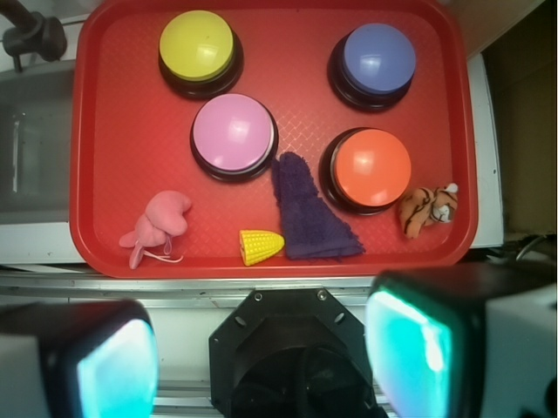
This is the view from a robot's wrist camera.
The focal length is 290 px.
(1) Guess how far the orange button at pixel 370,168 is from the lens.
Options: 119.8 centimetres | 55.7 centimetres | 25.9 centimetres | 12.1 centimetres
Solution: 25.9 centimetres
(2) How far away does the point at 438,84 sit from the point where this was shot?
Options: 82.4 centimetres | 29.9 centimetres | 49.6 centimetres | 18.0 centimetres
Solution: 29.9 centimetres
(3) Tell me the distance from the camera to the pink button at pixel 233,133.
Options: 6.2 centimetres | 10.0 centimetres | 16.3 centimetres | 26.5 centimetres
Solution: 26.5 centimetres
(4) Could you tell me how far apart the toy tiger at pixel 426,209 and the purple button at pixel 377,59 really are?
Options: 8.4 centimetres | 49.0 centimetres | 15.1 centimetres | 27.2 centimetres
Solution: 15.1 centimetres
